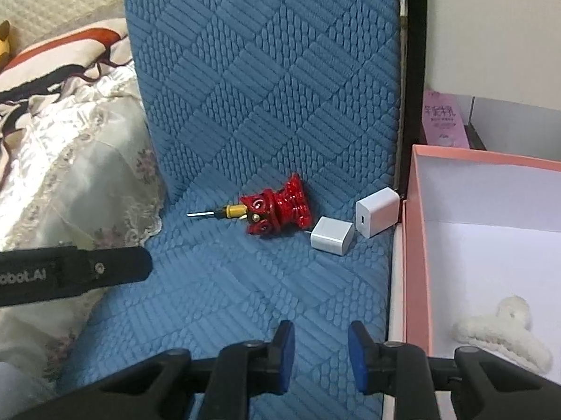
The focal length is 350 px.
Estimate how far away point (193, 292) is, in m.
0.43
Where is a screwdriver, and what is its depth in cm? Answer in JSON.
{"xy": [238, 210], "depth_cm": 47.6}
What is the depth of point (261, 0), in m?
0.31
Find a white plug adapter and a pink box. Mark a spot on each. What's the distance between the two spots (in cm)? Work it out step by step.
White plug adapter: at (377, 212), depth ≈ 42.4 cm
Pink box: at (492, 225), depth ≈ 42.2 cm
Gap across the image ≈ 15.8 cm
Depth gap = 42.4 − 42.2 = 0.2 cm
Distance = √(gap across the image² + depth gap²) = √(15.8² + 0.2²) = 15.8 cm
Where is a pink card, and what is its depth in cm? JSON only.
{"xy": [442, 126], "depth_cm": 104.5}
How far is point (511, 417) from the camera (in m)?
0.06
